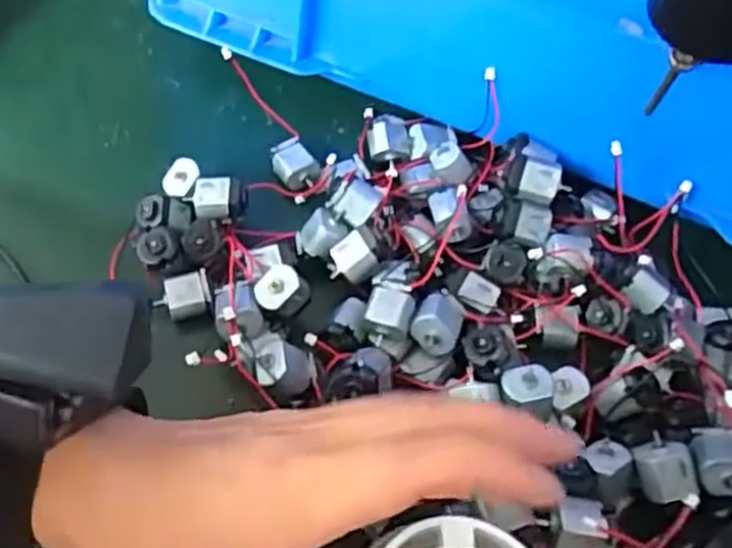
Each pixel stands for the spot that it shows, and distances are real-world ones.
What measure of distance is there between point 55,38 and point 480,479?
0.349 metres

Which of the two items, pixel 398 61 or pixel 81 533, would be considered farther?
pixel 398 61

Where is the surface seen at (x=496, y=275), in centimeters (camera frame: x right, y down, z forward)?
(5.6, -0.1, 35.1)

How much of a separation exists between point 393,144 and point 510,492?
0.697ft

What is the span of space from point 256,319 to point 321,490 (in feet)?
0.392

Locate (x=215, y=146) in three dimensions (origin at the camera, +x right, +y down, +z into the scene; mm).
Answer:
(-79, -67, 396)

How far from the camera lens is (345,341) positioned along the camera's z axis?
33.2cm

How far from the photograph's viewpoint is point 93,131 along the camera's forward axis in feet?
1.303

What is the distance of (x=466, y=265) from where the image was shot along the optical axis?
35.4 cm

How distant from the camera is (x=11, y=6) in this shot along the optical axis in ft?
1.404

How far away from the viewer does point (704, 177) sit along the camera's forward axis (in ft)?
1.142

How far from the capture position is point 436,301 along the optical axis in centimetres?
33.2

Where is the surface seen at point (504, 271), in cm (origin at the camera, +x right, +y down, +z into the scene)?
(5.9, -0.2, 34.9)

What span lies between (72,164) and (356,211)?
0.510 feet

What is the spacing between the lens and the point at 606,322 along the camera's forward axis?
0.347 meters

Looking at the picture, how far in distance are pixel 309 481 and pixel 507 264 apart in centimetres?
16.5

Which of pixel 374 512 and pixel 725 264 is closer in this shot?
pixel 374 512

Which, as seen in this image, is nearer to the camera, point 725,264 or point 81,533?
point 81,533

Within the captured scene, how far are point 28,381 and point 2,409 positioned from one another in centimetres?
1.0

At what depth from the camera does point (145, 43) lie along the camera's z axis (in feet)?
1.379

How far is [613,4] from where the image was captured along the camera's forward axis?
0.277 metres
